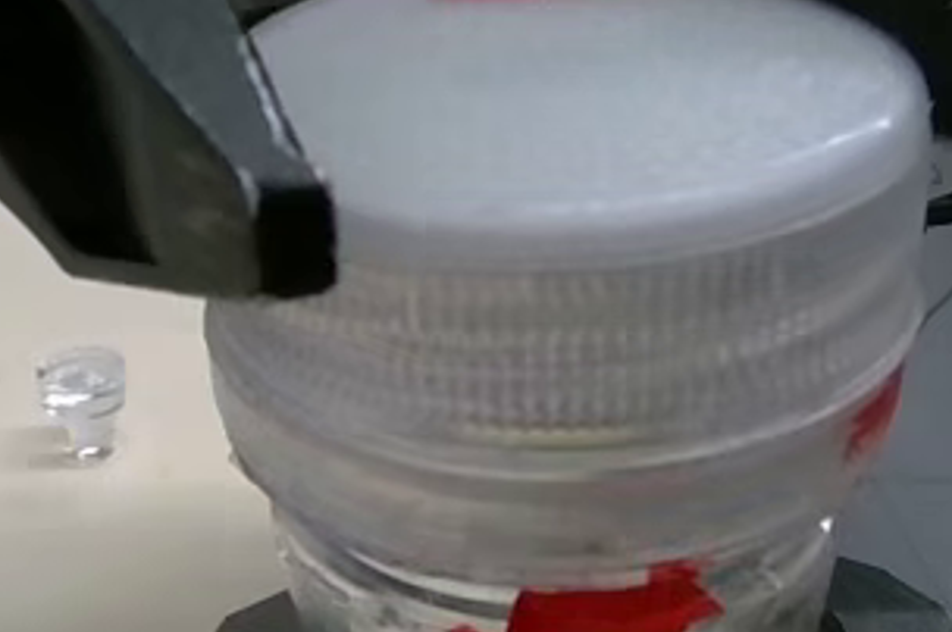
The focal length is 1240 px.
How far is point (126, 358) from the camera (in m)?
0.451
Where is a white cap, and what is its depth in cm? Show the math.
Position in the image: (715, 164)
Edge pixels: (339, 269), (912, 269)
Span in the image = 912 − 339 = 573 px
True span ≈ 2.7 cm
Depth = focal length × true span / span in the image = 1240 × 2.7 / 573 = 5.8 cm
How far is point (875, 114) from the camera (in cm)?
5.9
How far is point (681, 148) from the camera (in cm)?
5.7
